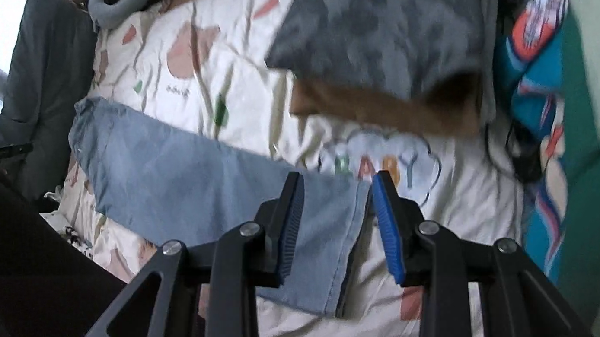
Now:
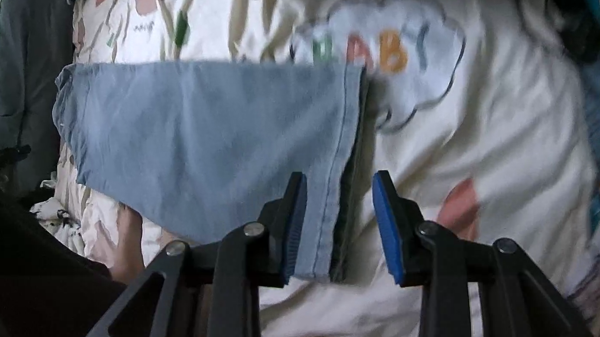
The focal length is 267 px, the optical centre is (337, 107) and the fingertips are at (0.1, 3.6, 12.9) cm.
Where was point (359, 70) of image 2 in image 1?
[367, 185]
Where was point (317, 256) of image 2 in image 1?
[328, 299]
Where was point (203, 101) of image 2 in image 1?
[245, 183]
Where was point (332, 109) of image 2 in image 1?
[346, 208]
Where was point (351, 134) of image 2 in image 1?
[357, 228]
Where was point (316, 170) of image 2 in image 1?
[331, 246]
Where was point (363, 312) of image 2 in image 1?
out of view
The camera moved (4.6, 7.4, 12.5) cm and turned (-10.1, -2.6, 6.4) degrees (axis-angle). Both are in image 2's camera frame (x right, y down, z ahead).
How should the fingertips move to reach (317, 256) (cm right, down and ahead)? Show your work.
Same point in image 1: (328, 299)
Lens distortion: too large to triangulate
Depth ~ 21.2 cm
Right of the camera ~ -1.8 cm
Down from the camera ~ 13.4 cm
Offset = (right, down, depth) - fingertips = (-1.8, 13.4, 21.2) - (0.1, 3.6, 12.9) = (-1.9, 9.8, 8.3) cm
Would closing now pinch that exact spot? no
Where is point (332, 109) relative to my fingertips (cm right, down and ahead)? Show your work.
Same point in image 1: (346, 208)
Lens distortion: too large to triangulate
Depth ~ 25.4 cm
Right of the camera = (x - centre x) * depth / focal length = (332 - 337) * 25.4 / 267 = -0.5 cm
Down from the camera = (y - centre y) * depth / focal length = (109 - 107) * 25.4 / 267 = 0.2 cm
Offset = (right, down, depth) - fingertips = (-0.5, 0.2, 25.4) - (0.1, 3.6, 12.9) = (-0.6, -3.4, 12.5) cm
Would closing now pinch that exact spot? no
